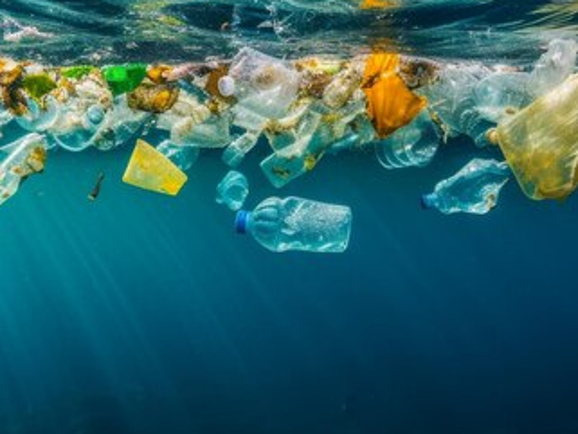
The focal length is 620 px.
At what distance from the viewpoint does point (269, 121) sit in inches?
320

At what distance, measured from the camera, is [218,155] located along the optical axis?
27066 millimetres

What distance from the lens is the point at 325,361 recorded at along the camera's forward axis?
40.5 meters

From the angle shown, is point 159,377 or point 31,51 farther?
point 159,377

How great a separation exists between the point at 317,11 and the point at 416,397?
23769 millimetres

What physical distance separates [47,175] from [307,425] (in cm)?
2586

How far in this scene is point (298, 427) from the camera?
73.0 ft

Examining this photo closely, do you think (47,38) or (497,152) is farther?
(497,152)

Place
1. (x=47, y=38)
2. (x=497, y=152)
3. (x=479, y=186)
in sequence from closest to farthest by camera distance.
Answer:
(x=479, y=186), (x=47, y=38), (x=497, y=152)

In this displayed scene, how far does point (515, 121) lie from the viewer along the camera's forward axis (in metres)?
4.33

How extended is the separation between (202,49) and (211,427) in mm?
15304

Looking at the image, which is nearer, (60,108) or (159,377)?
(60,108)

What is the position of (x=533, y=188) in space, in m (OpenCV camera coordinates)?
(1.59, -0.19, 4.36)

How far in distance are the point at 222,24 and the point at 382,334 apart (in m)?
56.5

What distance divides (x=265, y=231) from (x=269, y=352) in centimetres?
4129

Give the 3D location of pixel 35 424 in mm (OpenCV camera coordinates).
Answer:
(-9100, 7428, 21105)

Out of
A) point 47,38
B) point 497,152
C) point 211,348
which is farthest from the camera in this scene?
point 211,348

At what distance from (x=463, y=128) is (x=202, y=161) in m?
20.9

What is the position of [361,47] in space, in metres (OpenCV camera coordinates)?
(1.08, -2.64, 9.84)

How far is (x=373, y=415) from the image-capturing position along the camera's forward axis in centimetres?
2476

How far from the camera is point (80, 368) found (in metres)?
33.5

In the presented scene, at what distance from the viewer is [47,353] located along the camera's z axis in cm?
3954

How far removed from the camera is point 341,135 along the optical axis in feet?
32.4
